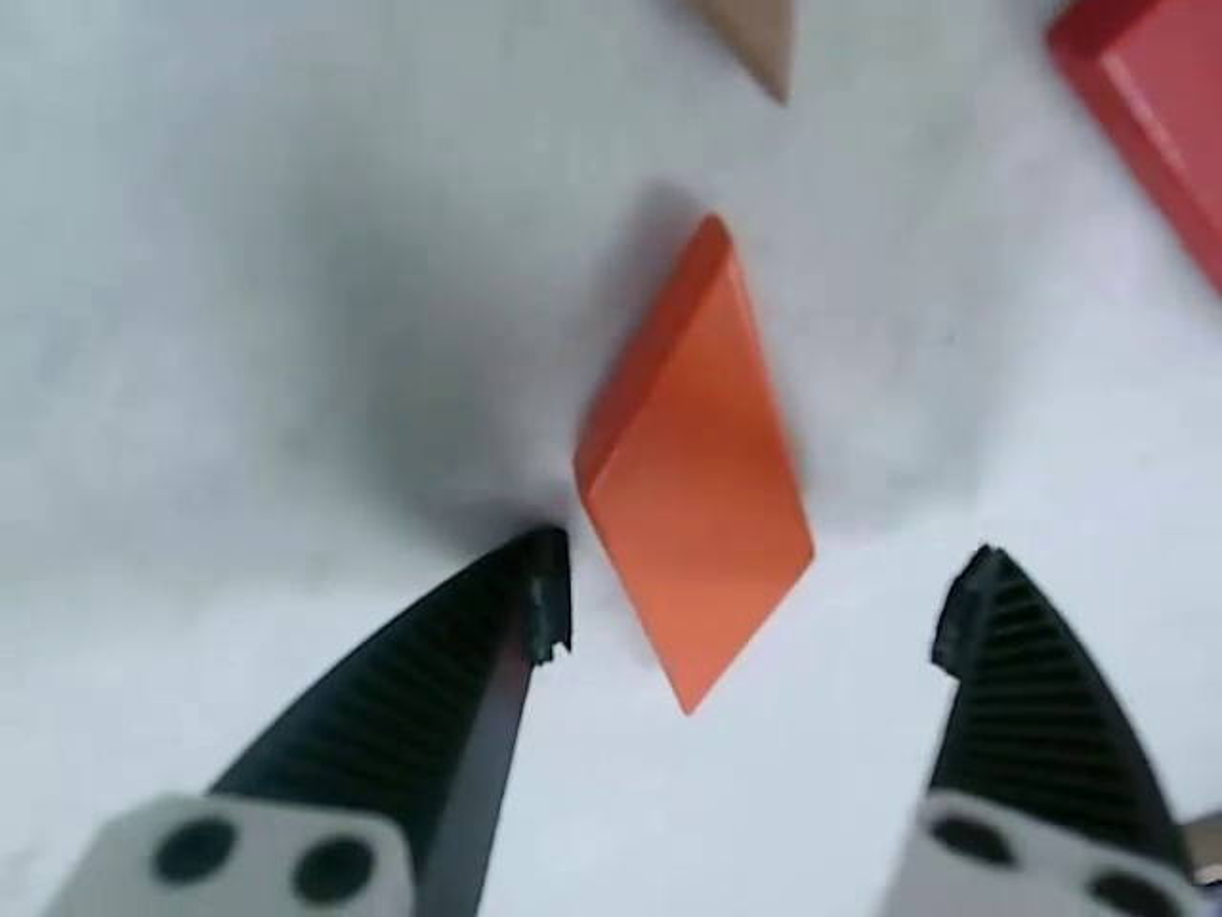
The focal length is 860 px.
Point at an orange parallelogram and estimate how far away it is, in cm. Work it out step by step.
Pixel: (692, 469)
Opposite edges: (579, 496), (789, 438)
Size in pixels = sqrt((789 - 579)^2 + (496 - 438)^2) = 218 px
Actual size: about 3.1 cm
Depth = focal length * actual size / size in pixels = 860 * 3.1 / 218 = 12.2 cm
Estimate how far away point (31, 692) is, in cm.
12.8
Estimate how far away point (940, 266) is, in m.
0.118
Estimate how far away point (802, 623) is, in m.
0.152
